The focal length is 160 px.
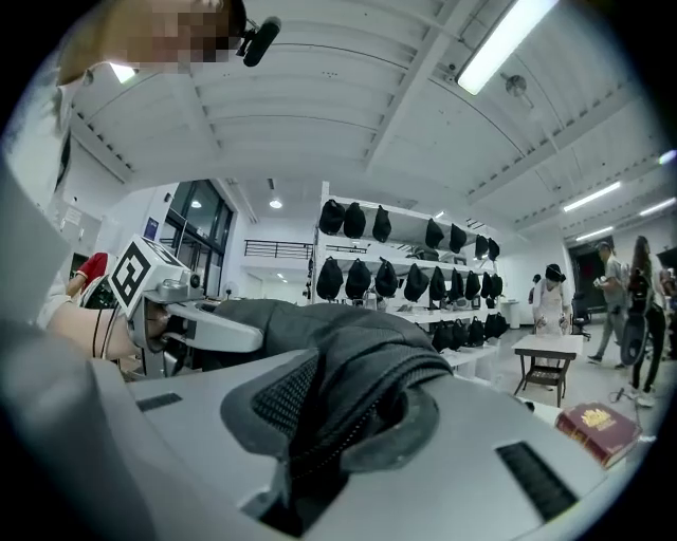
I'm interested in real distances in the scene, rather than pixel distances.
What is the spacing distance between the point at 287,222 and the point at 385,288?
6.529m

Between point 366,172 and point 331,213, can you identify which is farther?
point 366,172

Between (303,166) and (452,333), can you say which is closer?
(452,333)

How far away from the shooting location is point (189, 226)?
3313 millimetres

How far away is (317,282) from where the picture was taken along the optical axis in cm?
94.7

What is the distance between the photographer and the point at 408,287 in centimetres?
106.5

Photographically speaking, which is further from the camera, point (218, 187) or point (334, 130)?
point (218, 187)

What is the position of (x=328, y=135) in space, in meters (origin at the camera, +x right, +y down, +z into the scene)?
(-0.087, -1.520, 1.467)

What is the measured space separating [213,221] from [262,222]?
227.1 centimetres

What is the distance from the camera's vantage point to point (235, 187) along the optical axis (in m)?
4.472

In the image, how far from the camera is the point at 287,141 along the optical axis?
1.507 meters

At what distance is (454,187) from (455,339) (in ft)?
7.779

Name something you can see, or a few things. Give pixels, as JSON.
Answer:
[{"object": "fabric", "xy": [354, 364]}]

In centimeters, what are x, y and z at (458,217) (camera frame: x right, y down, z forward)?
(232.5, -103.8, 251.9)

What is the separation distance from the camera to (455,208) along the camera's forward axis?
8.097 feet

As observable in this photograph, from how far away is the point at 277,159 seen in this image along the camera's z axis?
174.7 cm

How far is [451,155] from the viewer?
1.510 meters

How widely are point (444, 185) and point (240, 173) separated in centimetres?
302.8
